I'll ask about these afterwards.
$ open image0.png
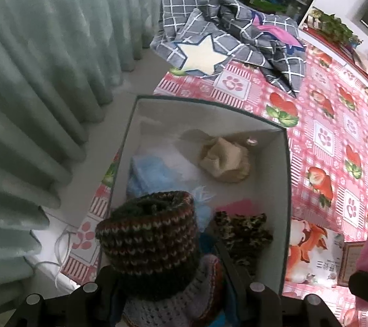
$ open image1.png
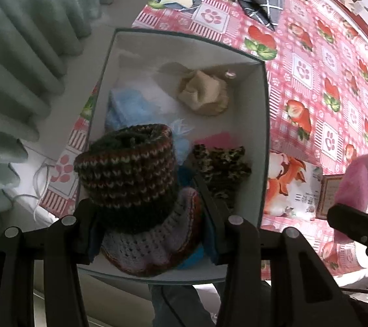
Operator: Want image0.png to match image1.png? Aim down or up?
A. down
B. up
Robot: A
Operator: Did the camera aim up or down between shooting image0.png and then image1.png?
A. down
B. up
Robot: A
